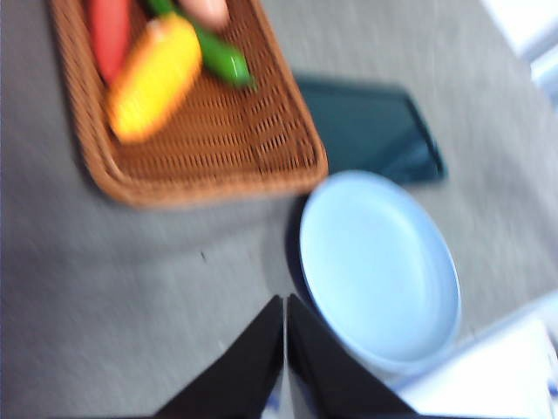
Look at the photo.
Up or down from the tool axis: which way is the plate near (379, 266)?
Down
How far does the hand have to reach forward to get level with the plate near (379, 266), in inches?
10.6 in
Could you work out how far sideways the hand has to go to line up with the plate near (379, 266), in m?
Right: 0.099 m
